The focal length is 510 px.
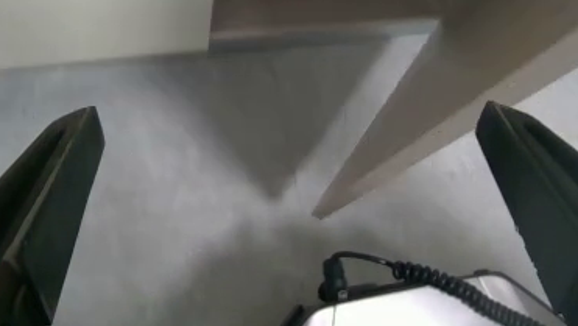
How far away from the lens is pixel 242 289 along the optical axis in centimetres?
75.7

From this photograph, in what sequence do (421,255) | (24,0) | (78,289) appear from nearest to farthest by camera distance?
(24,0), (78,289), (421,255)

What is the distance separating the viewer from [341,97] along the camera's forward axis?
0.87 m

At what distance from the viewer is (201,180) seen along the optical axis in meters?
0.79

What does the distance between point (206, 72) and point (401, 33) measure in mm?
339

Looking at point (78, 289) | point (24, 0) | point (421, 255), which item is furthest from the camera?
point (421, 255)

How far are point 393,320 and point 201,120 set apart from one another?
43.3 centimetres

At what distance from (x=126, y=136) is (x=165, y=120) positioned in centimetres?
6.6

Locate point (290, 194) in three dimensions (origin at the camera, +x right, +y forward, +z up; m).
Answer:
(-0.001, 0.813, -0.049)

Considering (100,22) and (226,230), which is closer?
(100,22)

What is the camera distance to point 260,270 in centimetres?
77.0

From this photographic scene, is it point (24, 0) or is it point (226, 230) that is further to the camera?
point (226, 230)

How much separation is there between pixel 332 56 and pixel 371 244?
326 millimetres

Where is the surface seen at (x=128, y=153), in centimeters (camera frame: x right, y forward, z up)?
(-25.2, 76.9, 1.5)

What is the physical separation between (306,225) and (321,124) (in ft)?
0.57

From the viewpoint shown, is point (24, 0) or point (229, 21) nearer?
point (24, 0)

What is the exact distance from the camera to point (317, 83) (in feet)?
2.84

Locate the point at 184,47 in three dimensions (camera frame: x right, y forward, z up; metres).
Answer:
(-0.151, 0.708, 0.165)

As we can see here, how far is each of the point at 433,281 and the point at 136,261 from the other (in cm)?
41.9

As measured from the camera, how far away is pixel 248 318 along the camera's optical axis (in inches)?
29.48

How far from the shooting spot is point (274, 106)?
83.9 cm

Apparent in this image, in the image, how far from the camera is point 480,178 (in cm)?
88.7

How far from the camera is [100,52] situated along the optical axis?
656 mm
